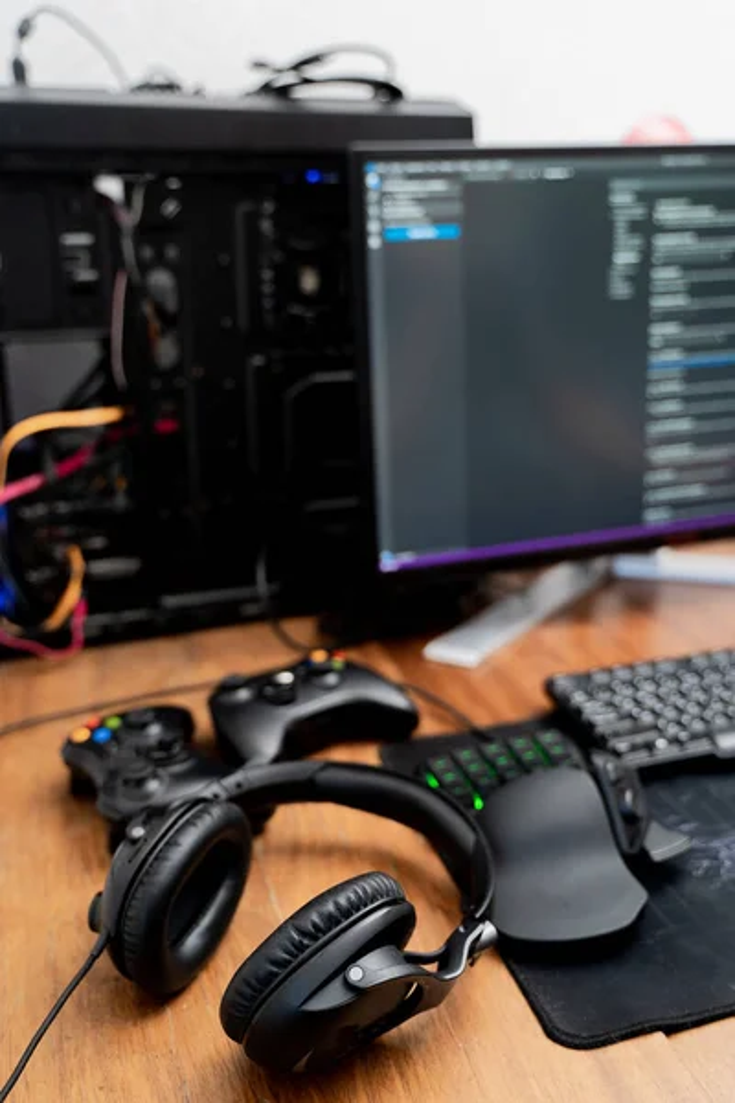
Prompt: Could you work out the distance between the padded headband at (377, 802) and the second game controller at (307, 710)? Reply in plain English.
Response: Straight-line distance, the padded headband at (377, 802) to the second game controller at (307, 710): 11.0 centimetres.

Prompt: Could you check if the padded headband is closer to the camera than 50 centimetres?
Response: no

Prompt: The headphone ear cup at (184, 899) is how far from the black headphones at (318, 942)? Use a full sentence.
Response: distance from the black headphones at (318, 942) to the headphone ear cup at (184, 899) is roughly 11.0 centimetres

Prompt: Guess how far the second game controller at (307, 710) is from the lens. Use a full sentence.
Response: The second game controller at (307, 710) appears at a camera distance of 98.0 centimetres.

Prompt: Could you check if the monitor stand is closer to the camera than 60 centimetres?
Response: no

